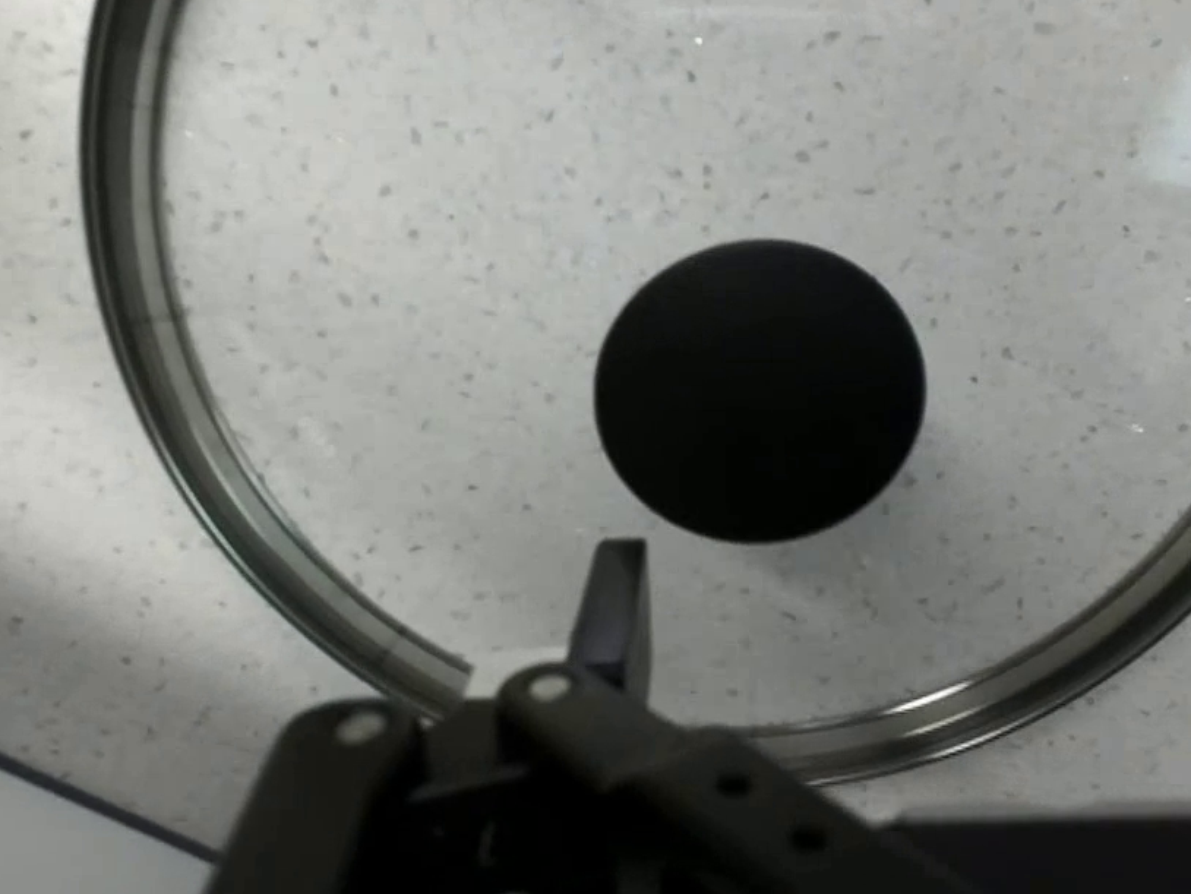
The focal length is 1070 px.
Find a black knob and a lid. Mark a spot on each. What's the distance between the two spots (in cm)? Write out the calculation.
Black knob: at (761, 375), depth: about 18.4 cm
Lid: at (814, 261), depth: about 17.5 cm
Difference in the image plane: about 2.0 cm
Depth difference = 18.4 - 17.5 = 0.9 cm
Distance = sqrt(difference in the image plane^2 + depth difference^2) = sqrt(2.0^2 + 0.9^2) = 2.2 cm
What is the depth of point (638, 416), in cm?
18.7
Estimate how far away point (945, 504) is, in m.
0.274
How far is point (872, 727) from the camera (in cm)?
30.3
